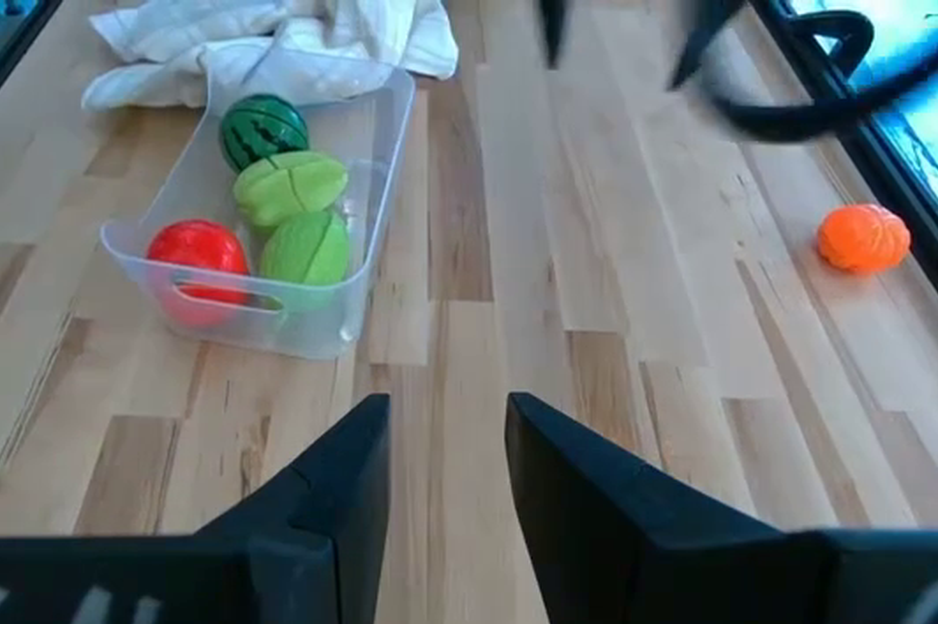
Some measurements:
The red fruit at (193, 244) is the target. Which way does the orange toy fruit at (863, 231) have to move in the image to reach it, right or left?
Left

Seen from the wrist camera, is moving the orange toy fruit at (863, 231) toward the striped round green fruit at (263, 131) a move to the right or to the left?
Left

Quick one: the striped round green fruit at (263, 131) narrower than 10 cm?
Yes

